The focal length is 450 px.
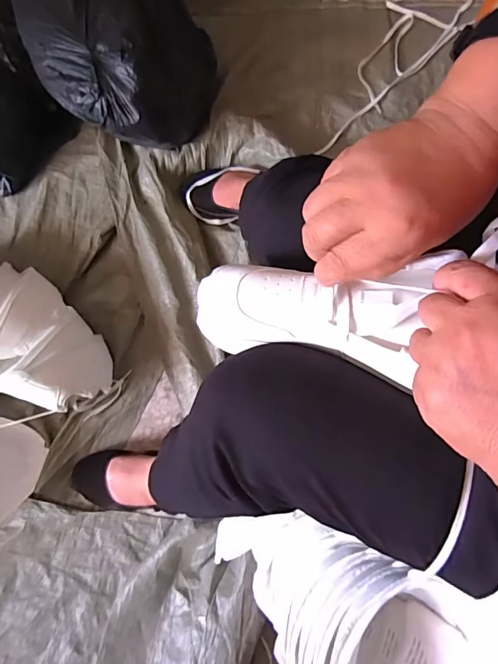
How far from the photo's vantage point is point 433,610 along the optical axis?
418mm

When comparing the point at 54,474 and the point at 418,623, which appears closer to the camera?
the point at 418,623

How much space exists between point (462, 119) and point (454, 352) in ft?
0.443

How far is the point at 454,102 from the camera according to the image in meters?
0.247

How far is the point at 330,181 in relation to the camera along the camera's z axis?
0.258 metres

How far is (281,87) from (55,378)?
0.709m

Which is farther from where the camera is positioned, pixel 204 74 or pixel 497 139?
pixel 204 74

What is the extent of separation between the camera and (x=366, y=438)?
0.312 meters

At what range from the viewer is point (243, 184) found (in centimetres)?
77.4

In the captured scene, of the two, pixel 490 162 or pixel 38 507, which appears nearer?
pixel 490 162

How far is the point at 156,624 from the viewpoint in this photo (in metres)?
0.748

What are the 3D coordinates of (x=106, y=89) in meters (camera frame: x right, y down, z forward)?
(-0.220, -0.383, 0.673)

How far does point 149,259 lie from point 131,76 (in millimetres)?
308

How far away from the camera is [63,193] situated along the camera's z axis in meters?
0.897

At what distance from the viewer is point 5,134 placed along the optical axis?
2.720ft

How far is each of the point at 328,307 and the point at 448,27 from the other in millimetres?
960

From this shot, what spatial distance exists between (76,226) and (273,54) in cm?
55.3

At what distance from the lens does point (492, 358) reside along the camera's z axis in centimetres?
22.3

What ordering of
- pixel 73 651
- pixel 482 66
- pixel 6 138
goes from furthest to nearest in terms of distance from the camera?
pixel 6 138 → pixel 73 651 → pixel 482 66

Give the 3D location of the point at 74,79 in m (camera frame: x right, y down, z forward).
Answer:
(-0.272, -0.403, 0.678)

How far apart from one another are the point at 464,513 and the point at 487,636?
156 mm

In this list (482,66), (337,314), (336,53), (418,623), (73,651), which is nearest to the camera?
(482,66)

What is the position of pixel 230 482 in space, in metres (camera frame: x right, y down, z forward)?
(-0.013, 0.112, 0.356)
